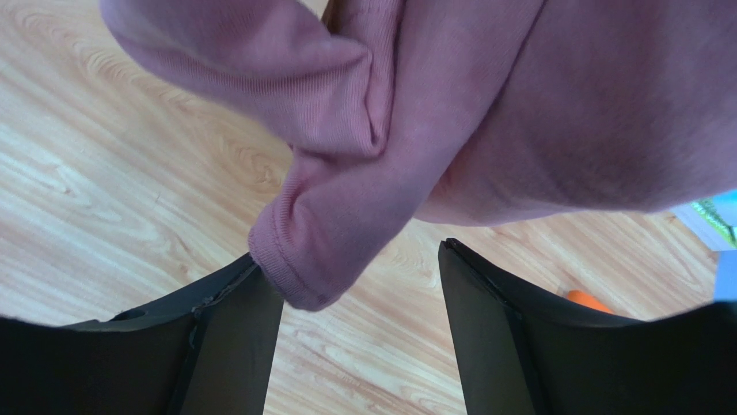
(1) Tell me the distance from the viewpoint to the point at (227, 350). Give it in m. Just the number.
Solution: 0.088
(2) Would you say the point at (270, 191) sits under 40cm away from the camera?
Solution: yes
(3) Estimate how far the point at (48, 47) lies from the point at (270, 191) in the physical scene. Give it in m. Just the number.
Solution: 0.175
